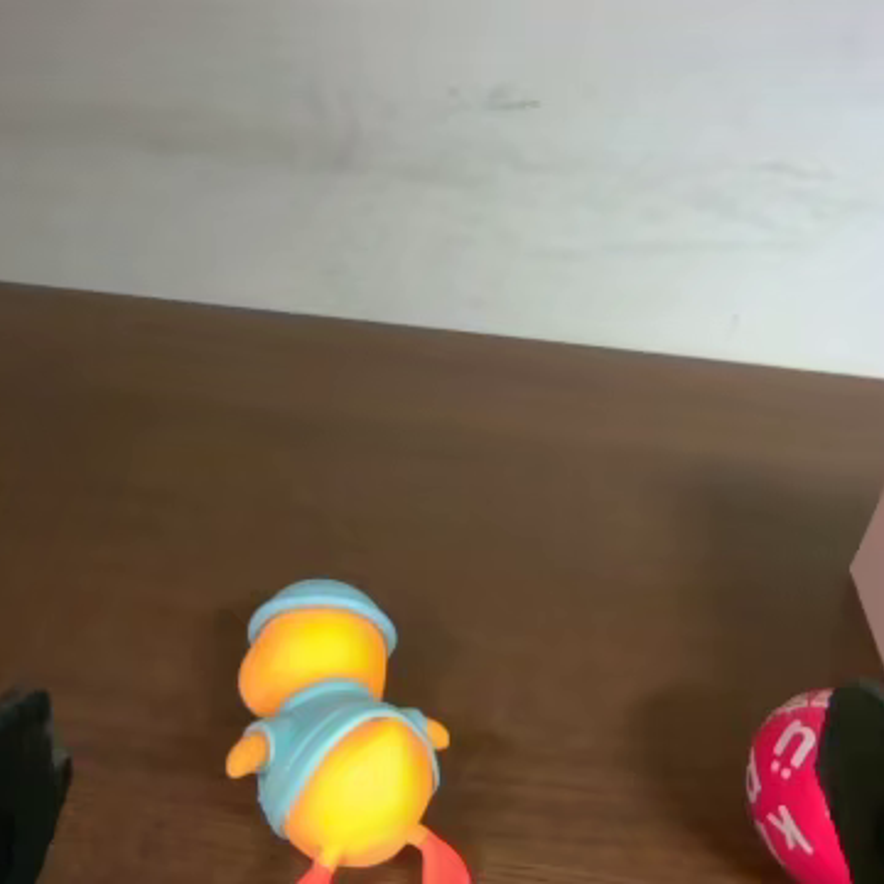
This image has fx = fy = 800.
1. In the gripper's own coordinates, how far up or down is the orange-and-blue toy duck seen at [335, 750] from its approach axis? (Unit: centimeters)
down by 12 cm
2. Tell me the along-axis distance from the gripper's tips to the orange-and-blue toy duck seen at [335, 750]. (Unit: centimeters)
11 cm
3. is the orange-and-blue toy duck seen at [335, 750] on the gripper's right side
no
